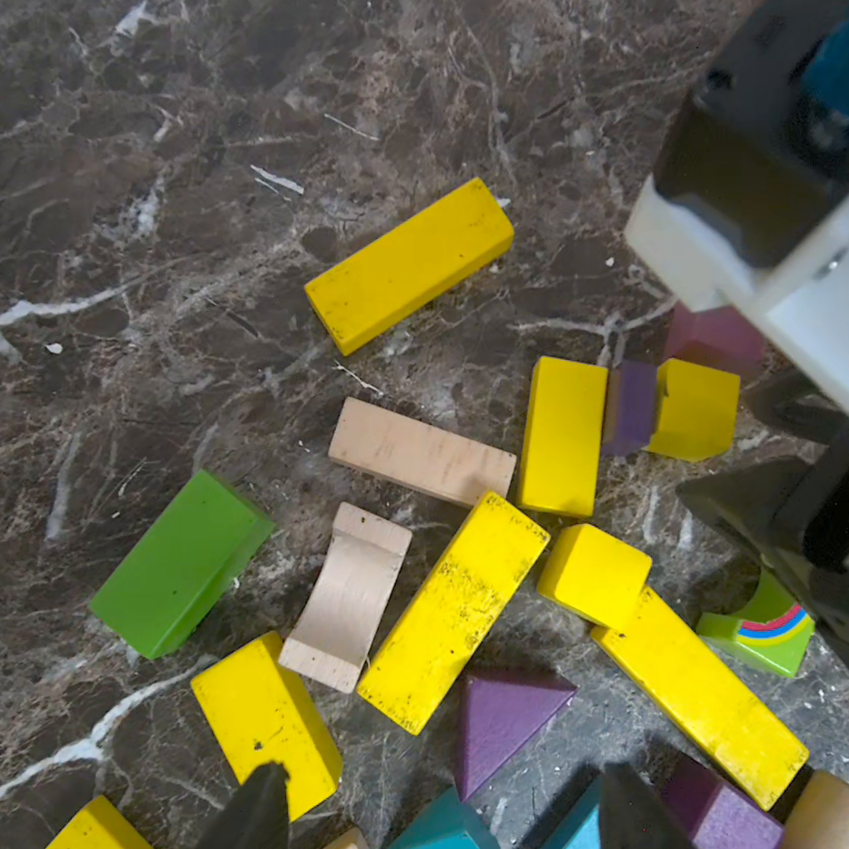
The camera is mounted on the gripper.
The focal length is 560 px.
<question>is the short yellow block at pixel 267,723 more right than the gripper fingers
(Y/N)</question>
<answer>N</answer>
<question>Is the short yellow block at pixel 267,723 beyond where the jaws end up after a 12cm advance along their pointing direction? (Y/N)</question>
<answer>N</answer>
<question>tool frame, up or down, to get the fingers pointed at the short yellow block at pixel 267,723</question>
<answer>down</answer>
